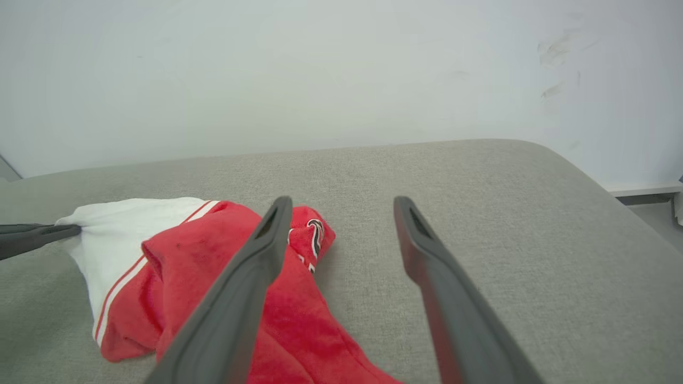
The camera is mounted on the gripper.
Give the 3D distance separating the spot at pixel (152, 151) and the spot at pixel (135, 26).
Approximately 27.5 cm.
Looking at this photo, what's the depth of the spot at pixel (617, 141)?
Approximately 60.6 cm.
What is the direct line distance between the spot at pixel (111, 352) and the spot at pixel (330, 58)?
Approximately 51.8 cm.
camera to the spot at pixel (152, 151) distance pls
Approximately 63.1 cm.
